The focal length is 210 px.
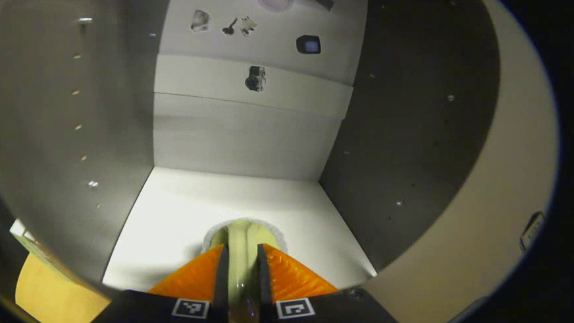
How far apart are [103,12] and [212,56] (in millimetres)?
221

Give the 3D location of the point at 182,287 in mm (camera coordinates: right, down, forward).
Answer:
(-45, 70, 74)

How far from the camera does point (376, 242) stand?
268 mm

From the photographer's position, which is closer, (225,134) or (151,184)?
(151,184)

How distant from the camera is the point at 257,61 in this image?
316mm

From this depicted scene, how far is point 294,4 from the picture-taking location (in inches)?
10.89

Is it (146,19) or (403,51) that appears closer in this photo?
(146,19)

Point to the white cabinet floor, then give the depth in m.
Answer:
[191,217], 0.264 m

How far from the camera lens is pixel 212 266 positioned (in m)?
0.102

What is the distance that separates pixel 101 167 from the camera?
151 mm

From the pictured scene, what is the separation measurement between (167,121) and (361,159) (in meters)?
0.343

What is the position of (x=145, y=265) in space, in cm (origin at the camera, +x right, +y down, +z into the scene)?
(-14.7, 13.8, 16.7)

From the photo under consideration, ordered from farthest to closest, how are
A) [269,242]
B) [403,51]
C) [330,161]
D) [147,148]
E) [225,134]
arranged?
[330,161]
[225,134]
[147,148]
[403,51]
[269,242]

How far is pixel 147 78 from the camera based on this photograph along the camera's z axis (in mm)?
236

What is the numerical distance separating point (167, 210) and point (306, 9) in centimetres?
44.6

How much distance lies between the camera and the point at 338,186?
40.1cm

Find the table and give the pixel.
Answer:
(52,303)

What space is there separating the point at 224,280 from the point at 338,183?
338 mm

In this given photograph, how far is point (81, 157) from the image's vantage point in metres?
0.113
